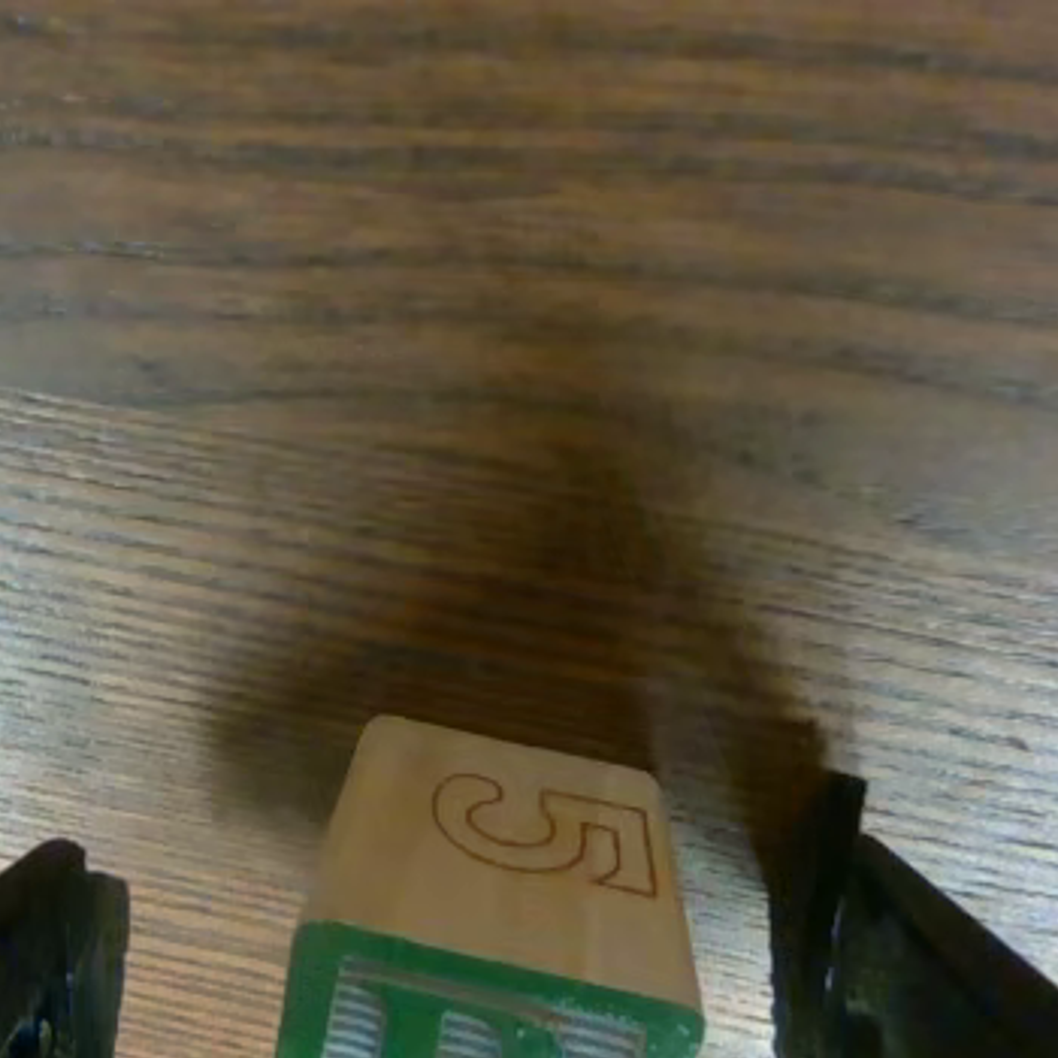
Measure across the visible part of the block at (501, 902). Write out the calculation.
Physical size ~ 3.1 cm
Edge pixels: (309, 902), (681, 902)
Size in the image = 681 - 309 = 372 px
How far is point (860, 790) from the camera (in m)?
0.092
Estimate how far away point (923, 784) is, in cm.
9.3
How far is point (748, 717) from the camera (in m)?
0.094
